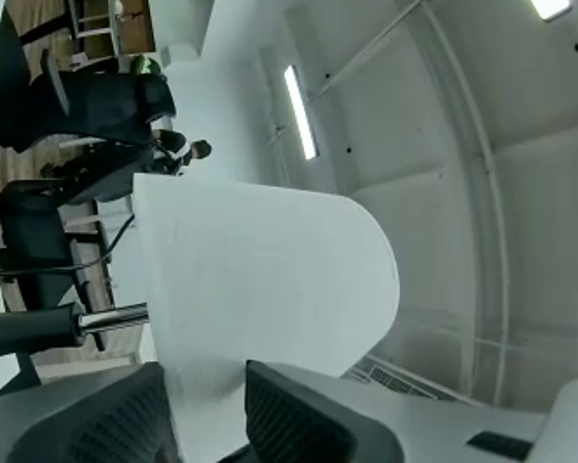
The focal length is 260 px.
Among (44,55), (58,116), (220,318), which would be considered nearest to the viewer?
(220,318)

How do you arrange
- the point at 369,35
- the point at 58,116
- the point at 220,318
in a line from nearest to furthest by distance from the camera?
the point at 220,318 → the point at 58,116 → the point at 369,35

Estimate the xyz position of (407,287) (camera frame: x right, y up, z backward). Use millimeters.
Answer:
(1369, -620, -3065)

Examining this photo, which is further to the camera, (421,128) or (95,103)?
(421,128)

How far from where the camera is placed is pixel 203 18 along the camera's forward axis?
3.576m

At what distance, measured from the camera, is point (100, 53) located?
2.971m

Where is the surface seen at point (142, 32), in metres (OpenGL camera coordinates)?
(-2.156, 3.361, -3.260)

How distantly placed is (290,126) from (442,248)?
2514 mm

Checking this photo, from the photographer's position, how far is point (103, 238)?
1.165 m

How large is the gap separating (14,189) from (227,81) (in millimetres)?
4049

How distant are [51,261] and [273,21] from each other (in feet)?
14.251

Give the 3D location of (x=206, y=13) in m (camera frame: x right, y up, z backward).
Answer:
(-1.022, 3.412, -3.279)

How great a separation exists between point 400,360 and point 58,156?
462.9cm

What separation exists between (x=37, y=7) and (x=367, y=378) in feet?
18.416

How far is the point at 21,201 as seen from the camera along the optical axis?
62.2cm

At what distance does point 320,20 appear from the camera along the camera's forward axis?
10.235 feet

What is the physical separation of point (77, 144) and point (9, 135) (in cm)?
206.5

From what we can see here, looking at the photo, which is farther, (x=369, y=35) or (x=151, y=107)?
(x=369, y=35)

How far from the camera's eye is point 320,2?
2.999 metres

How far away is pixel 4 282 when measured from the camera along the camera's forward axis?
86.8 cm

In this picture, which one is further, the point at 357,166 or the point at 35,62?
the point at 357,166

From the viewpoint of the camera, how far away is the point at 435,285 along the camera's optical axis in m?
2.751

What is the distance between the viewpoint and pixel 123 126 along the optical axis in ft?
2.991
